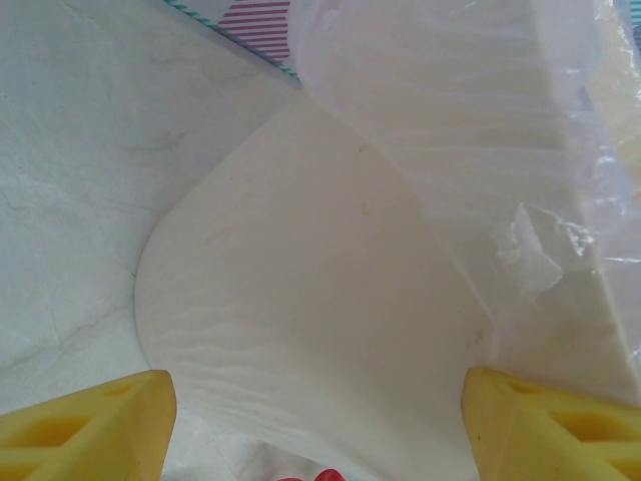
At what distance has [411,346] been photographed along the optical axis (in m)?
0.101

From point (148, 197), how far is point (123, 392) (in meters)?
0.271

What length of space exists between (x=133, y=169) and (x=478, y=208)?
0.304 meters

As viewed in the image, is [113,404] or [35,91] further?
[35,91]

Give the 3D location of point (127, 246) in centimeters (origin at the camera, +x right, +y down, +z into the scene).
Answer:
(-14.5, 0.3, 30.3)

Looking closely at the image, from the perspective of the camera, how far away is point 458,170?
0.083 m

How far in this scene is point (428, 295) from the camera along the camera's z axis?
0.095m

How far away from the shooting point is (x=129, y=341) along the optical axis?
0.946 feet

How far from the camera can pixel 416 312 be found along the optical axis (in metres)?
0.098

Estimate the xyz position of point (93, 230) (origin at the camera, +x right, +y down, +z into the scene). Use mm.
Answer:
(-164, -8, 289)

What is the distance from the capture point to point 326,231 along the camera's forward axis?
4.61 inches

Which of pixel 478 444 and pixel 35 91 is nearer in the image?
pixel 478 444

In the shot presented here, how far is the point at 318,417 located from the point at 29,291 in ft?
0.735

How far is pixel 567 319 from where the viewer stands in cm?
7.1

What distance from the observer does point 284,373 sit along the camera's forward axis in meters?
0.143

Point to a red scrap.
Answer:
(326, 475)

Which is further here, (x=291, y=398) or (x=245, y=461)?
(x=245, y=461)

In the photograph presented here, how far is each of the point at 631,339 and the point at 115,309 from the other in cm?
30.0
